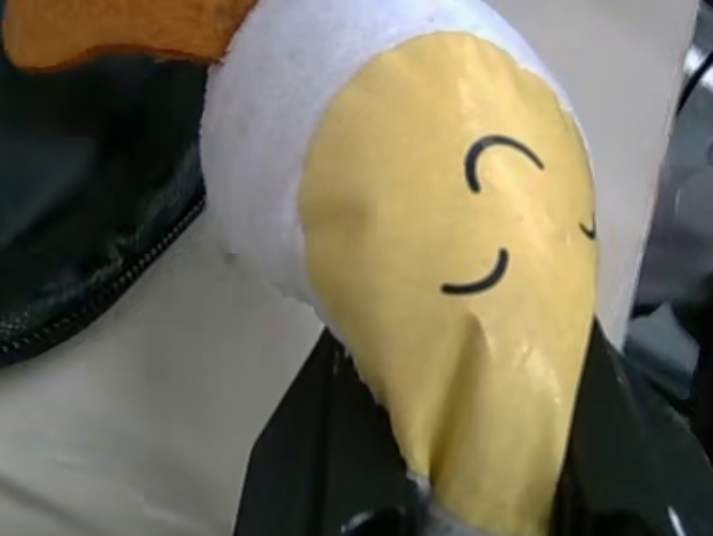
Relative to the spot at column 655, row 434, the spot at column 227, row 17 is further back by 2.8cm.
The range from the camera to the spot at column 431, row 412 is 6.1cm.
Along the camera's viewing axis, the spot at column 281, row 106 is 7.5cm out.
